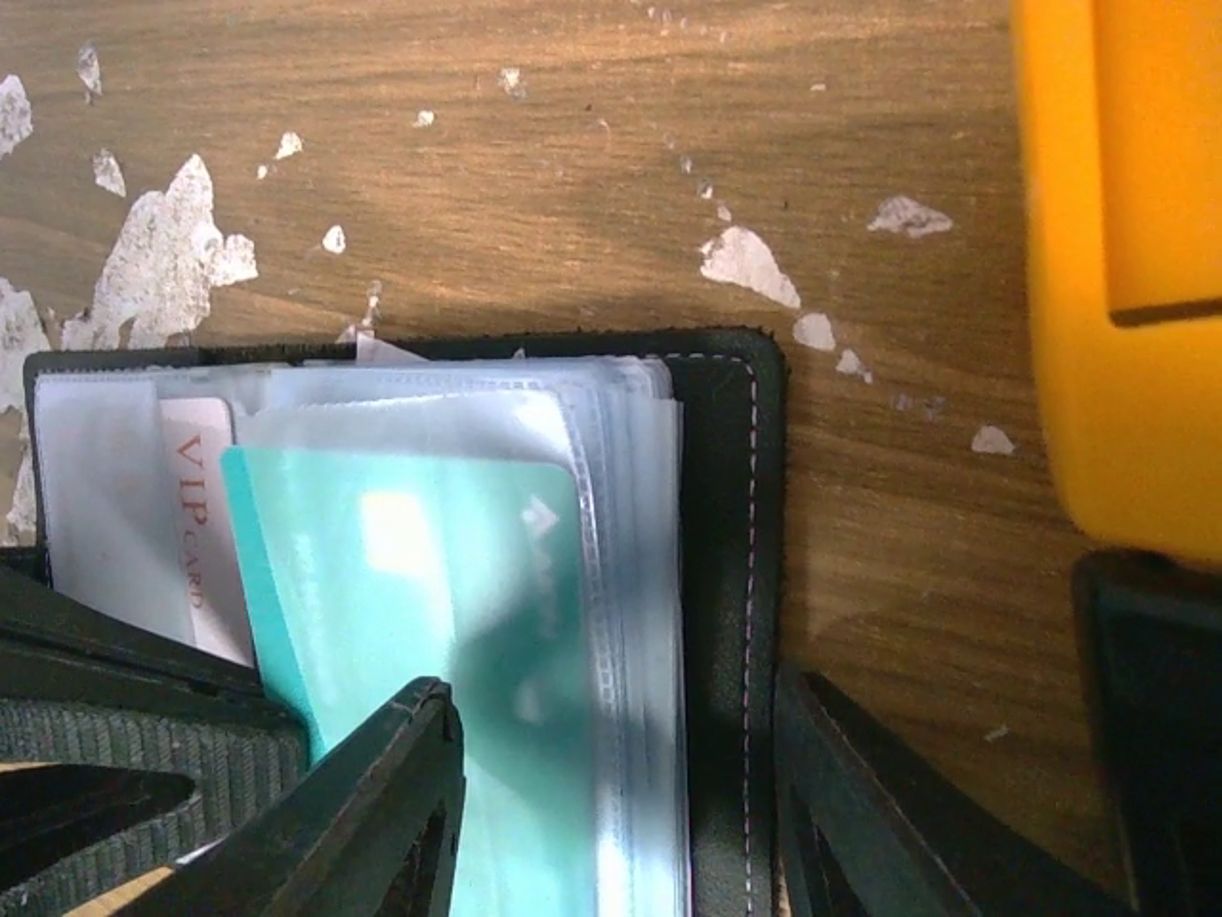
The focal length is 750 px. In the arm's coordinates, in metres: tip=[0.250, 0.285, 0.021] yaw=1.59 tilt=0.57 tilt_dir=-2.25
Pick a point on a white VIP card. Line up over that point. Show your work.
White VIP card: pixel (197, 425)
Where the gripper would land: (617, 718)
Gap right in the picture ~ -0.076 m
Gap up in the picture ~ 0.036 m
Picture right, in the arm's axes = (cos(yaw), sin(yaw)) = (cos(1.59), sin(1.59)) = (-0.019, 1.000)
Picture up, in the arm's axes = (-sin(yaw), cos(yaw)) = (-1.000, -0.019)
Move = gap right * picture right + gap up * picture up = -0.076 * (-0.019, 1.000) + 0.036 * (-1.000, -0.019) = (-0.035, -0.077) m
Target = tip + move = (0.250, 0.285) + (-0.035, -0.077) = (0.215, 0.208) m
Length of the move = sqrt((-0.035)**2 + (-0.077)**2) = 0.085 m
Lined up before the move (within 0.02 m)? 0.085 >= 0.02, so no
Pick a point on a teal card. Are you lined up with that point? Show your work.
Teal card: pixel (396, 568)
Where the gripper would land: (617, 718)
Gap right in the picture ~ -0.030 m
Gap up in the picture ~ 0.019 m
Picture right, in the arm's axes = (cos(yaw), sin(yaw)) = (cos(1.59), sin(1.59)) = (-0.019, 1.000)
Picture up, in the arm's axes = (-sin(yaw), cos(yaw)) = (-1.000, -0.019)
Move = gap right * picture right + gap up * picture up = -0.030 * (-0.019, 1.000) + 0.019 * (-1.000, -0.019) = (-0.018, -0.030) m
Target = tip + move = (0.250, 0.285) + (-0.018, -0.030) = (0.232, 0.255) m
Length of the move = sqrt((-0.018)**2 + (-0.030)**2) = 0.035 m
Lined up (within 0.02 m)? 0.035 >= 0.02, so no
